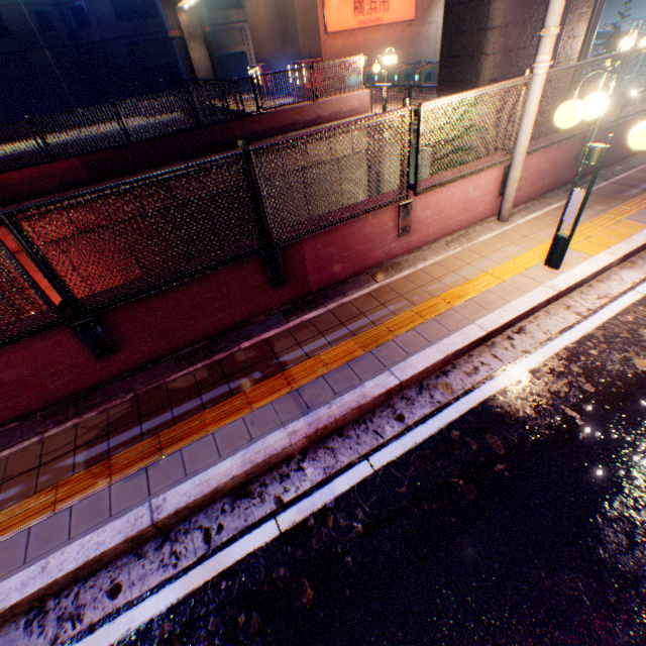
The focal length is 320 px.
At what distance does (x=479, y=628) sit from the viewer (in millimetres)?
2268

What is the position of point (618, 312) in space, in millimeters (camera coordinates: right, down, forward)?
(3978, -143, 4352)

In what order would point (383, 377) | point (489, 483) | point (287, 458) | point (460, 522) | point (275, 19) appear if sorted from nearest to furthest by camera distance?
1. point (460, 522)
2. point (489, 483)
3. point (287, 458)
4. point (383, 377)
5. point (275, 19)

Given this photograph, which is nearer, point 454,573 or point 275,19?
point 454,573

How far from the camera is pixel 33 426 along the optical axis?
382 cm

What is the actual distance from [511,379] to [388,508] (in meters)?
2.09

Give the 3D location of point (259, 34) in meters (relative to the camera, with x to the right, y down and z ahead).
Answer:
(-5.03, -22.96, 25.73)

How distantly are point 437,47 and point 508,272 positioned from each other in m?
26.8

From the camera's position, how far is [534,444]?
317 cm

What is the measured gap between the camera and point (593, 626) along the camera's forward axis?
7.24 feet

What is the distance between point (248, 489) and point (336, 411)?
45.4 inches

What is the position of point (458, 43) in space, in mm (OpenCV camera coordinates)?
(2748, -5650, 6539)

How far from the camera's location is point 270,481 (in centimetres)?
320

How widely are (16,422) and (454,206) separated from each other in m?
7.01

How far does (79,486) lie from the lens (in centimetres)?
321

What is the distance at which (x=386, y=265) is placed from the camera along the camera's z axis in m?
5.45

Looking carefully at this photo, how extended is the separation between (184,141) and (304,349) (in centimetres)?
1182

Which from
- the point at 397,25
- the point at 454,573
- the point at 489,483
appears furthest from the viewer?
the point at 397,25

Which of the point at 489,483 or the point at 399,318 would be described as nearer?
the point at 489,483

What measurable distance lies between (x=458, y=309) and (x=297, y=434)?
2.78 m

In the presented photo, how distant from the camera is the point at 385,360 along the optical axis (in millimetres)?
3943

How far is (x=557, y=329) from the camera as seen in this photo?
4242mm

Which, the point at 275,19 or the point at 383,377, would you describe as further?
the point at 275,19
